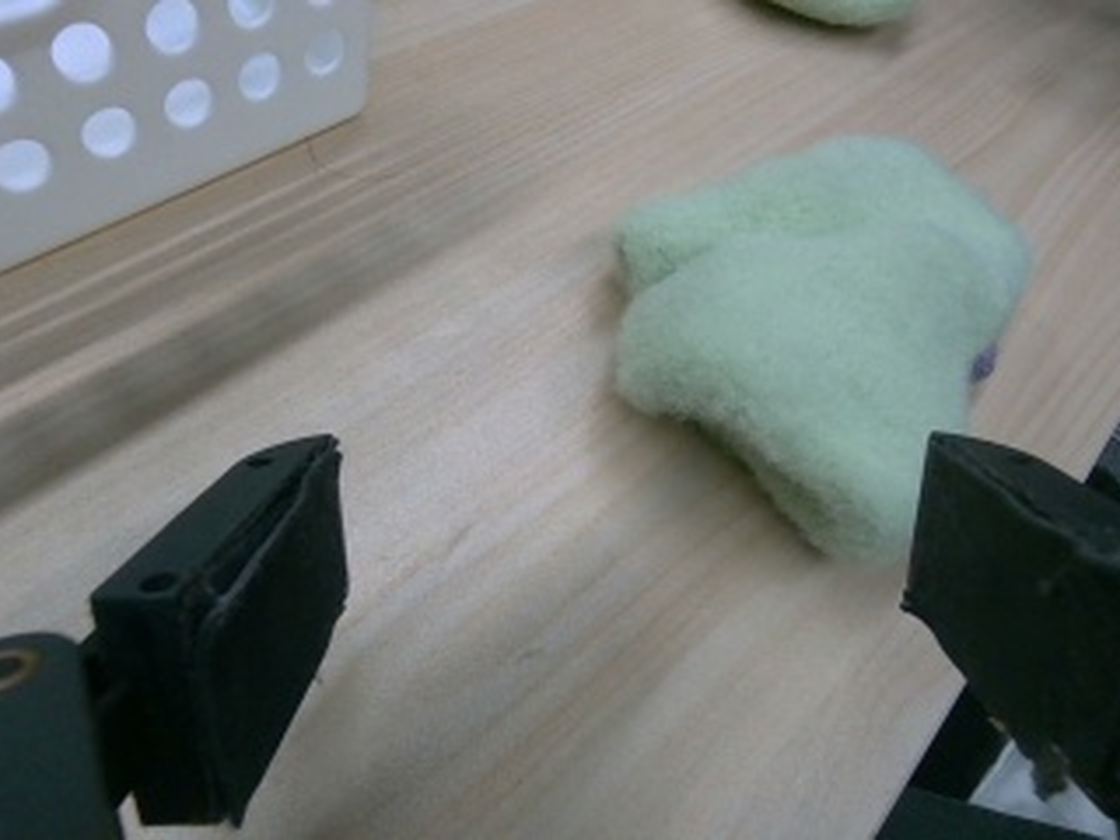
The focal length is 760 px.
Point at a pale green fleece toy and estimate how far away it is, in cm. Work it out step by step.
Location: (824, 278)
Endpoints: (621, 228), (967, 396)
Apparent span = sqrt((967 - 621)^2 + (396 - 228)^2) = 385 px
Real span: about 7.6 cm
Depth = focal length * real span / apparent span = 760 * 7.6 / 385 = 15.0 cm
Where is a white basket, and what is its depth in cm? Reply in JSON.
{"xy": [33, 113], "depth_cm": 11.5}
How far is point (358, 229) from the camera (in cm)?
16.0
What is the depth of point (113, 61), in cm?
11.8
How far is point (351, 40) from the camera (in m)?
0.156
